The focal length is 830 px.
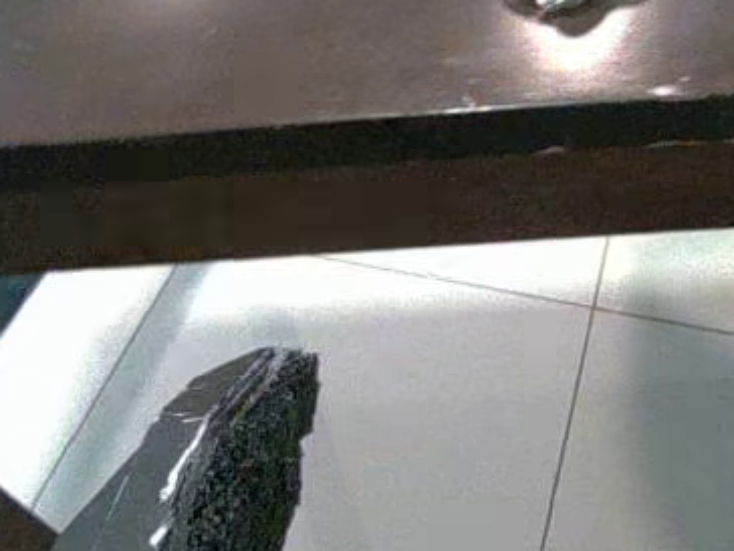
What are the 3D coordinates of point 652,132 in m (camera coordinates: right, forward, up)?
(0.077, 0.214, 0.039)

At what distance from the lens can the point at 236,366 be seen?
10.5 cm

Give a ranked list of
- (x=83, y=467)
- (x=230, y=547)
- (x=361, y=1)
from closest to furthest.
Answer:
(x=230, y=547)
(x=361, y=1)
(x=83, y=467)

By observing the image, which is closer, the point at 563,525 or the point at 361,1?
the point at 361,1

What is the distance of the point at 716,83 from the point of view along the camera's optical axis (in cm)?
21.1

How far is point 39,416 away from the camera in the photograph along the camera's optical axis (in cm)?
107.5

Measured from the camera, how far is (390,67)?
23.5cm

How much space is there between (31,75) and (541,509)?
764 mm

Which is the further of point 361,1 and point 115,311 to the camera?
point 115,311

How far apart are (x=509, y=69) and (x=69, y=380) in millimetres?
993

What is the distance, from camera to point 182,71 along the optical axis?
9.76 inches

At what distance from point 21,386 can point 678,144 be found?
105.6 centimetres

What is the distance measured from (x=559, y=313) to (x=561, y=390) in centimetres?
11.5

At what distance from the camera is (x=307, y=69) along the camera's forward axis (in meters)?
0.239

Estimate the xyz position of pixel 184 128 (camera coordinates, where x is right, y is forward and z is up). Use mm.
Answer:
(-49, 230, 41)

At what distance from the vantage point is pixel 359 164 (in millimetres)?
230

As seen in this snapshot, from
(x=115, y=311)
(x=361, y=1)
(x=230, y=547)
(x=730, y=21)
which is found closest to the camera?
(x=230, y=547)

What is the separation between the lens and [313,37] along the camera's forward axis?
0.820 feet

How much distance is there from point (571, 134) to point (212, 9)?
12.6 cm

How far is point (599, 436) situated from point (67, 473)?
63.3 centimetres

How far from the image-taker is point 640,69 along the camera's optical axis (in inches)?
8.62

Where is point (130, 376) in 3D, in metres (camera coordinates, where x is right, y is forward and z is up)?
(-0.305, 1.101, -0.130)

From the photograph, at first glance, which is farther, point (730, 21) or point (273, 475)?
point (730, 21)
